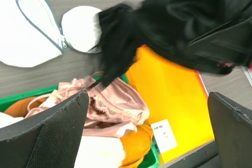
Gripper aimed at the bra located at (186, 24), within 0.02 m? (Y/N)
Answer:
N.
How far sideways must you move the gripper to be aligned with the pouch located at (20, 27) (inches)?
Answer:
Left 11.0 in.
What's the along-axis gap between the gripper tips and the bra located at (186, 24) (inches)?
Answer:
Around 4.7 in.
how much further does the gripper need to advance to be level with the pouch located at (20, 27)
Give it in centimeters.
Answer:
Around 27.0 cm.
